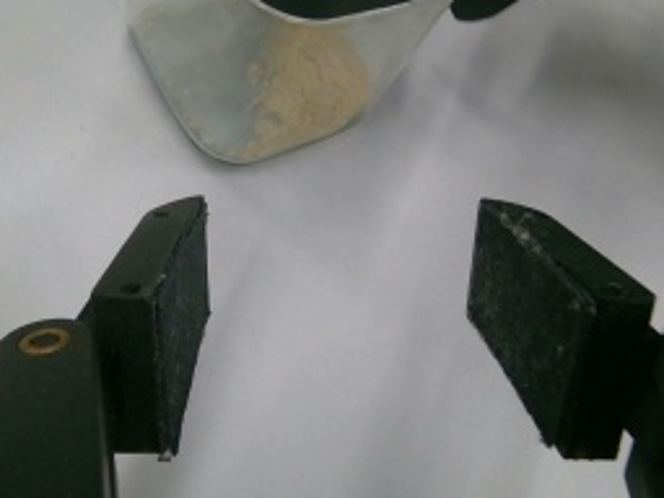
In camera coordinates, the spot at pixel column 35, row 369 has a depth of 6 cm.
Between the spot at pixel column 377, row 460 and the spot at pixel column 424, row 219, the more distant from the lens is the spot at pixel column 424, row 219.
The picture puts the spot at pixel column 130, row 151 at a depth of 17 cm.
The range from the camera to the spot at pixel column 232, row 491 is 14 cm.
